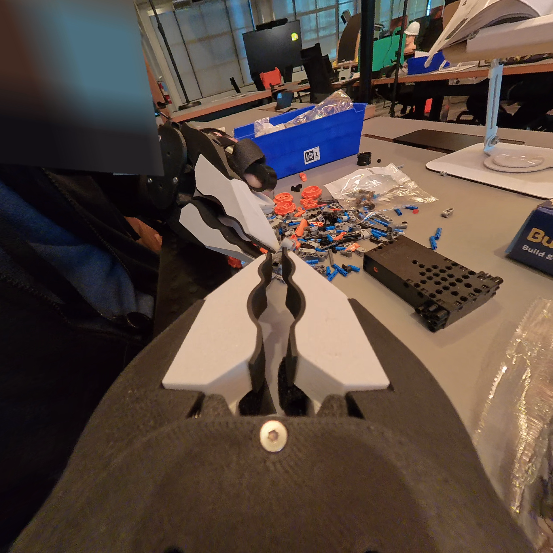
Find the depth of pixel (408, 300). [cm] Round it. The depth is 23 cm.
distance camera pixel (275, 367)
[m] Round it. About 0.21 m from the camera.
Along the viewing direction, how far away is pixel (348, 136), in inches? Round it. Around 22 in.
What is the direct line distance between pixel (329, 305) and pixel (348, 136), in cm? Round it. It's about 60 cm.
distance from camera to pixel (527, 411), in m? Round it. 0.13 m, roughly.
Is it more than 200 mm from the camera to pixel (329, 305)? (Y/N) N
